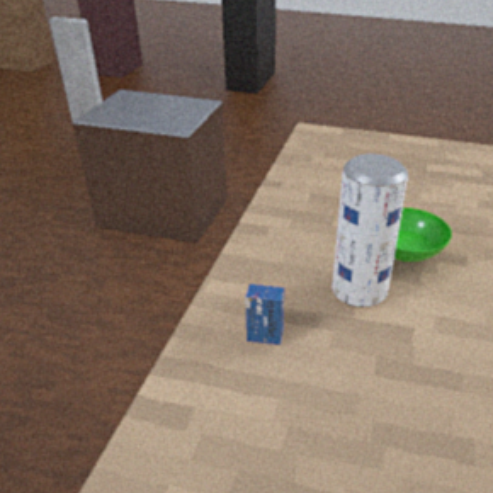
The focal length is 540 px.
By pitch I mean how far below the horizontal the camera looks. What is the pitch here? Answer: 35°
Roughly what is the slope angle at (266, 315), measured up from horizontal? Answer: 90°
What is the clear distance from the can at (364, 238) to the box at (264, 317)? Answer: 7 centimeters
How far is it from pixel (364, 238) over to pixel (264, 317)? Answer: 11 centimeters
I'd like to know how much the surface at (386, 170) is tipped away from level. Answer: 2°
